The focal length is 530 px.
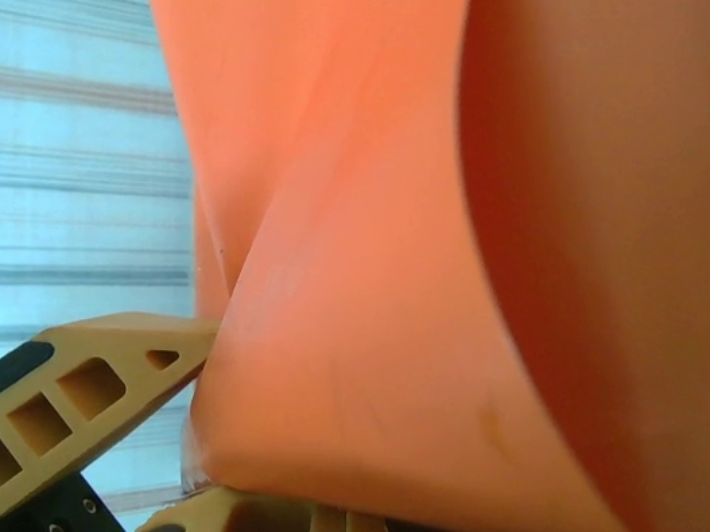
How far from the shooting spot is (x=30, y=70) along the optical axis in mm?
615

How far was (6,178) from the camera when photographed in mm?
610

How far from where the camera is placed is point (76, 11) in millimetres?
632

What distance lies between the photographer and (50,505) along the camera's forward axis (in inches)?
5.46

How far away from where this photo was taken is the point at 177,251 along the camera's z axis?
695mm

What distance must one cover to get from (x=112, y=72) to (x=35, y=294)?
288mm

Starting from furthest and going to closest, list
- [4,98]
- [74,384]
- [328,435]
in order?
[4,98] → [74,384] → [328,435]

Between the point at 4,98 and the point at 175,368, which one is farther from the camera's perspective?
the point at 4,98

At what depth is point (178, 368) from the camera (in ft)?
0.364

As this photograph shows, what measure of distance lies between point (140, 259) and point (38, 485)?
2.024ft

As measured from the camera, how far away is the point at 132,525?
696 millimetres

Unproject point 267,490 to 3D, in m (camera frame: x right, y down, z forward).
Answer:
(-0.012, 0.031, 0.073)

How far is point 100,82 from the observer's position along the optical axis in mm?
648

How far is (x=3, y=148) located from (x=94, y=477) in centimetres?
42.2

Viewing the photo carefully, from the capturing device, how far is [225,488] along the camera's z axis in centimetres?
7.3

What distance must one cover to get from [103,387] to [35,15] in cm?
67.6

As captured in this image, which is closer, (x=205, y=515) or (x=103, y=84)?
(x=205, y=515)

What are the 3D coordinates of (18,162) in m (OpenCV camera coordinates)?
(-0.395, -0.122, 0.614)

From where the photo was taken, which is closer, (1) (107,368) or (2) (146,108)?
(1) (107,368)

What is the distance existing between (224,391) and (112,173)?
650 mm

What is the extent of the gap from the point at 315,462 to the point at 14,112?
701 mm

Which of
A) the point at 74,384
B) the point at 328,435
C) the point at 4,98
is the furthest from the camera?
the point at 4,98

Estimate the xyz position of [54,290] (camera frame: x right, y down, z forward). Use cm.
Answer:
(-36.6, 3.0, 63.8)
